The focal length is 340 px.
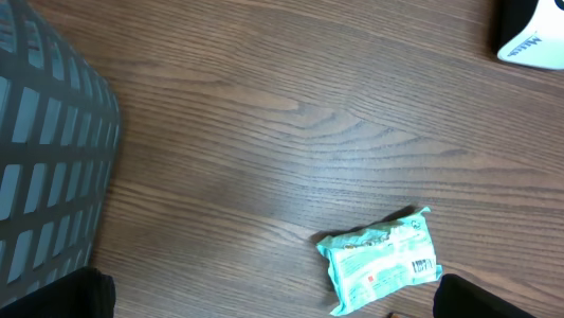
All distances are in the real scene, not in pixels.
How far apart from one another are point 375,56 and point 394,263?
0.692 ft

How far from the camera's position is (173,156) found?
1.127ft

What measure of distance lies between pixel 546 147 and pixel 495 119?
6.6cm

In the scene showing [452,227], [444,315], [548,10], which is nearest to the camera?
[444,315]

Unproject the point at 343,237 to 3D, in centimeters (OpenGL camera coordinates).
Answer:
(6.0, -7.8, -33.8)

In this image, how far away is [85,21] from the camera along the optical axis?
0.34 meters

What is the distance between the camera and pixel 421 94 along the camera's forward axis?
0.37m

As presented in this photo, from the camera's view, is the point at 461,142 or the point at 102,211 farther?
the point at 461,142

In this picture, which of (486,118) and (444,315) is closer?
(444,315)

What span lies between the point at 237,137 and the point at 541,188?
0.33 meters

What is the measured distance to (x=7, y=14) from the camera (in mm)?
140

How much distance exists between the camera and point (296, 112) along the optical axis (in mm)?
355

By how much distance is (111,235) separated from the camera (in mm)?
337

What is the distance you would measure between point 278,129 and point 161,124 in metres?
0.12

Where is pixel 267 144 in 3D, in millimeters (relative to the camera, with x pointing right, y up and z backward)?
(-15, 14, -352)

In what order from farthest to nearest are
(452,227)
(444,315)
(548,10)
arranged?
(452,227), (548,10), (444,315)

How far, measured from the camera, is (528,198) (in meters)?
0.38

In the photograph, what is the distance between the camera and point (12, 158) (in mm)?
150

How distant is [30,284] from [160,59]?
0.759 feet

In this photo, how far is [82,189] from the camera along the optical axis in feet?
0.79

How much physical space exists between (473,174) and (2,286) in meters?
0.40

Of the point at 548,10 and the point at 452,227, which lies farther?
the point at 452,227

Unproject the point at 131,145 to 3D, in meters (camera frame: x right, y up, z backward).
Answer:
(-0.151, 0.013, -0.340)
